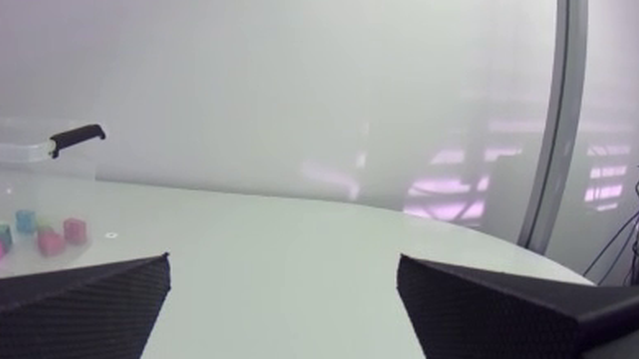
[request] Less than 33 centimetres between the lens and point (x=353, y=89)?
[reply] nope
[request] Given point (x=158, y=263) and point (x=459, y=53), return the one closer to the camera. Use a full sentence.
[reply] Between point (x=158, y=263) and point (x=459, y=53), the lens is nearest to point (x=158, y=263).
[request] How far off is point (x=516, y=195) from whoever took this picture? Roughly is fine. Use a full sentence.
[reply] The distance from the camera to point (x=516, y=195) comes out to 90 centimetres.
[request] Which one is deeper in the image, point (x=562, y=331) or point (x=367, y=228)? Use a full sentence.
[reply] As for point (x=367, y=228) and point (x=562, y=331), the farther away is point (x=367, y=228).
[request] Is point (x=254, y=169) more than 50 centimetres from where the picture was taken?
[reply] yep
